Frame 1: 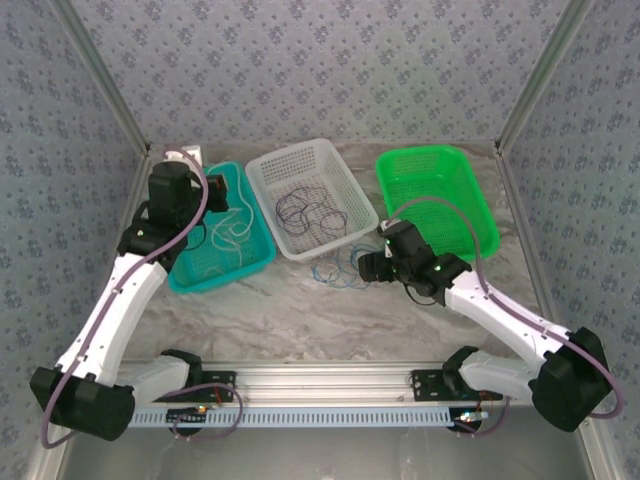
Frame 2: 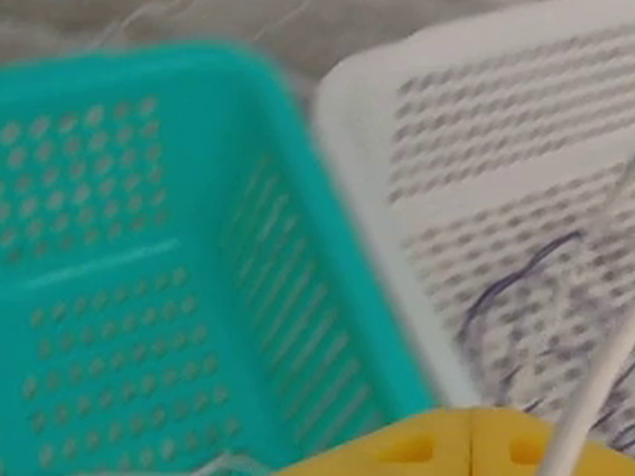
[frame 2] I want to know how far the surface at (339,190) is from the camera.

I'd say 34.5 cm.

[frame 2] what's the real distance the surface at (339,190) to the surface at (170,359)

Just about 11.9 cm.

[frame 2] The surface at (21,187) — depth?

Maybe 38.0 cm.

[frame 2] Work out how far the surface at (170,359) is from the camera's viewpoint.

About 40.8 cm.

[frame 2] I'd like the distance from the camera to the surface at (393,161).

It's about 42.0 cm away.

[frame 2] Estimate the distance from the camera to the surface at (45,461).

About 38.2 cm.

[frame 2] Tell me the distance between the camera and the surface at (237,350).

That's 41.1 cm.

